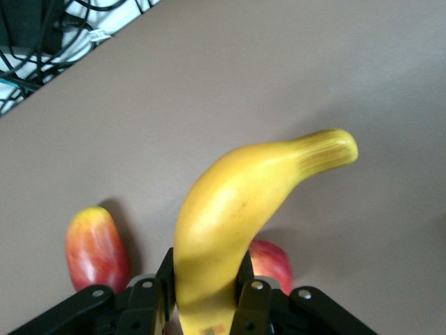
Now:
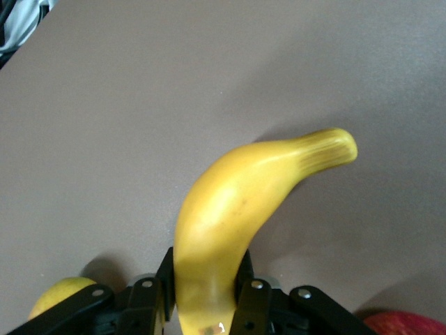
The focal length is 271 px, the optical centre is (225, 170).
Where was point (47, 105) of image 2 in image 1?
[86, 104]
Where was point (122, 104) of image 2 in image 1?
[134, 112]
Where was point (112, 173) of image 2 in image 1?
[123, 151]
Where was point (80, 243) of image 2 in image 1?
[97, 189]
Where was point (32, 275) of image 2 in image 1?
[62, 205]
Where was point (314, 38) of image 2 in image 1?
[243, 99]
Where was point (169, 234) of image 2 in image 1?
[152, 190]
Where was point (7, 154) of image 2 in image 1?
[55, 128]
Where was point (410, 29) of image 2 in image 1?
[288, 105]
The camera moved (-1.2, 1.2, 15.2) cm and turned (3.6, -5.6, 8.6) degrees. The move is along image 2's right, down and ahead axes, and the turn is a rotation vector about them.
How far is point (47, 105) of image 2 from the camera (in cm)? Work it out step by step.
Match in image 1: (86, 104)
Lens distortion: small
Corrected for the turn = (86, 104) rotated by (-3.6, 5.6, -8.6) degrees = (113, 143)
Shift in x = 113 − 47 = 66 px
Pixels from centre = 113 − 225 = -112 px
Depth = (focal length × move right − pixels from centre × move ahead) ÷ shift = (271 × (-1.2) − (-112) × 15.2) ÷ 66 = (-325.2 − (-1702.4)) ÷ 66 = 1377.2 ÷ 66 = 20.9 cm
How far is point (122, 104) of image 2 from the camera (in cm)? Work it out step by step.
Match in image 1: (134, 112)
Lens distortion: small
Corrected for the turn = (134, 112) rotated by (-3.6, 5.6, -8.6) degrees = (157, 143)
Shift in y = 143 − 104 = 39 px
Pixels from centre = 143 − 170 = -27 px
Depth = (focal length × move down − pixels from centre × move ahead) ÷ shift = (271 × 1.2 − (-27) × 15.2) ÷ 39 = (325.2 − (-410.4)) ÷ 39 = 735.6 ÷ 39 = 18.9 cm
